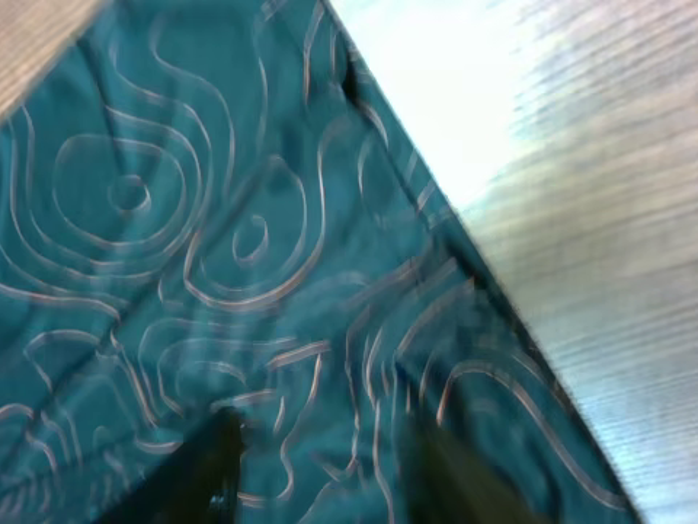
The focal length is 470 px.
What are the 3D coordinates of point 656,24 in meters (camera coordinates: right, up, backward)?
(0.114, 0.089, -0.181)

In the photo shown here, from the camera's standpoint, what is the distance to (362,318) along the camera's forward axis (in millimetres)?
232

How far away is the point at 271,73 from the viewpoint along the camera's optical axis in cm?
21.9

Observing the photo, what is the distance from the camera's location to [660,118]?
0.613 ft

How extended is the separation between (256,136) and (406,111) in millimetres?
73

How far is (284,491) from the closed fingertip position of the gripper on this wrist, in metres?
0.20

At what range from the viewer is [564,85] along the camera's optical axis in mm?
192

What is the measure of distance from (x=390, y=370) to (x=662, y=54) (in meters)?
0.17

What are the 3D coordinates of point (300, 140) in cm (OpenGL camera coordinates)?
(-2.3, 5.7, -22.2)

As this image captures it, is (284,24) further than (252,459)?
No

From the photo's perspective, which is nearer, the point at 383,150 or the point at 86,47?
the point at 383,150

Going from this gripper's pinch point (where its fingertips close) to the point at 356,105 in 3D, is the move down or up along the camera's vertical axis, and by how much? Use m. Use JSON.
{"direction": "up", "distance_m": 0.105}

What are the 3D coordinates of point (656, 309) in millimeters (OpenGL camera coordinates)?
(125, -19, -200)

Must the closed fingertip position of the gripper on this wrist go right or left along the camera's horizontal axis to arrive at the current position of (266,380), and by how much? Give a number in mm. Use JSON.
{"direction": "left", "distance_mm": 38}

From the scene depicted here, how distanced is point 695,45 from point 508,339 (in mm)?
133

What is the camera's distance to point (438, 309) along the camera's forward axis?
222mm

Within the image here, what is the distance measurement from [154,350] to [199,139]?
0.12 meters

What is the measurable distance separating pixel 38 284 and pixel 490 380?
0.27 metres

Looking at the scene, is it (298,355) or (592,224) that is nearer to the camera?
(592,224)

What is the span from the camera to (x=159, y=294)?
0.26 metres

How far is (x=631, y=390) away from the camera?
0.21 meters

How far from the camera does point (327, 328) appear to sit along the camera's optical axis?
237 millimetres

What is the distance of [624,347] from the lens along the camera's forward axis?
0.675 feet

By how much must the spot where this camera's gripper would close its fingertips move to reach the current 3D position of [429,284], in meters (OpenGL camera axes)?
(0.043, 0.024, -0.126)

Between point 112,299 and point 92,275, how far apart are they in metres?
0.02
